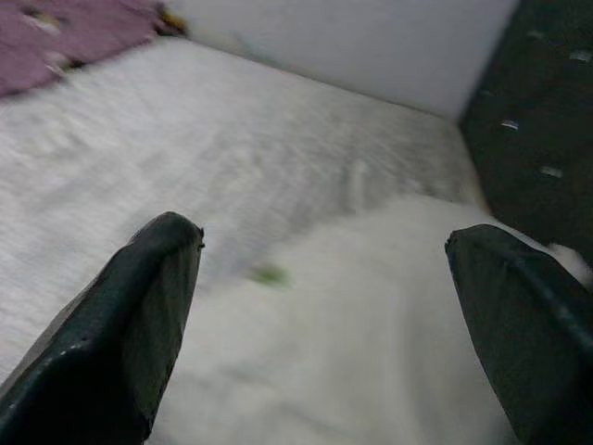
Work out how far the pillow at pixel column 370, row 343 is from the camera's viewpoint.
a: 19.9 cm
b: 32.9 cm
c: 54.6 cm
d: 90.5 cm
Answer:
b: 32.9 cm
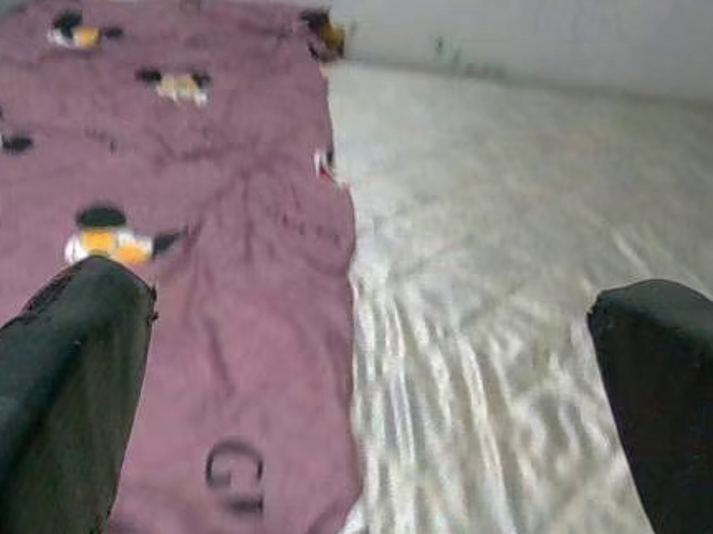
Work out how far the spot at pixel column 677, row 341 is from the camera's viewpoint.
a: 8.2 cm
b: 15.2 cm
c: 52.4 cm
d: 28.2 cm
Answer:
a: 8.2 cm
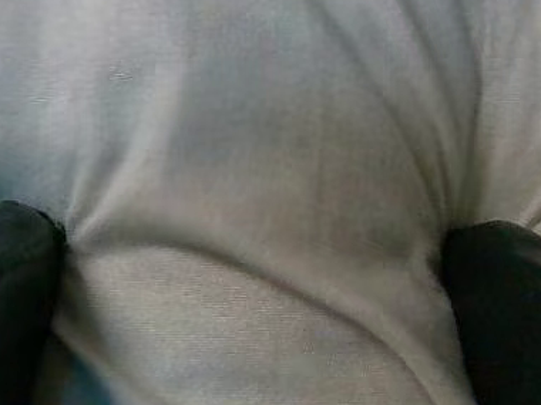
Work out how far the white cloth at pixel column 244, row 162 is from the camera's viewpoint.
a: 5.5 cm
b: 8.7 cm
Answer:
b: 8.7 cm
